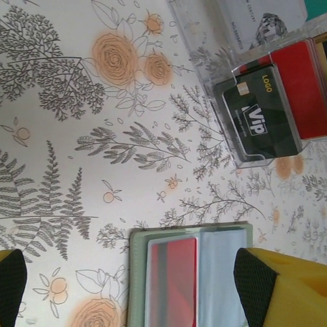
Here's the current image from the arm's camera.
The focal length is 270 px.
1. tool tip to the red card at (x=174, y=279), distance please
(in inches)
My estimate: 5.5 inches.
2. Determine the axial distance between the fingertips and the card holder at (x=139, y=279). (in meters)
Looks like 0.072 meters.
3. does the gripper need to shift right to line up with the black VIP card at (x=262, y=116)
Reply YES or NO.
YES.
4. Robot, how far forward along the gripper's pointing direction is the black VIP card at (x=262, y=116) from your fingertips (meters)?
I'd say 0.170 meters.
